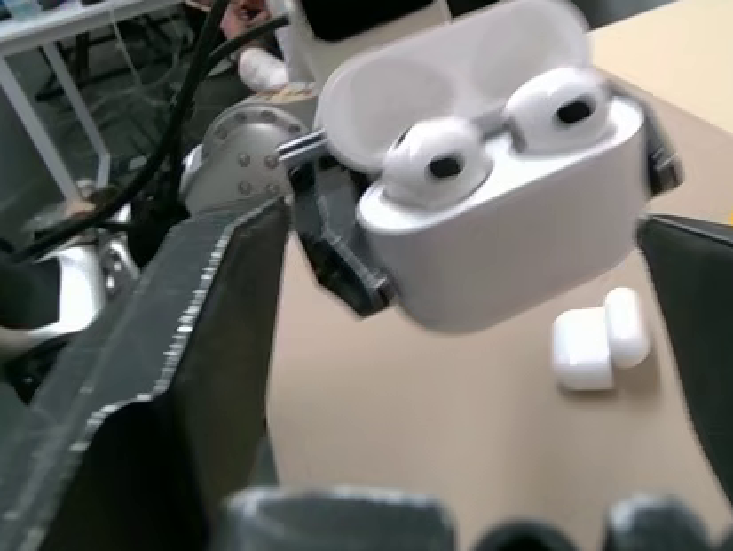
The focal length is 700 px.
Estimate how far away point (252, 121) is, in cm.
29.0
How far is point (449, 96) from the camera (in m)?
0.125
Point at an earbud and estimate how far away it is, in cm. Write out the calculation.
Pixel: (439, 162)
Edges: (386, 162), (490, 162)
Apparent span = 490 - 386 = 104 px
Actual span ≈ 1.8 cm
Depth = focal length × actual span / apparent span = 700 × 1.8 / 104 = 12.1 cm
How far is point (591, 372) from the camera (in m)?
0.341
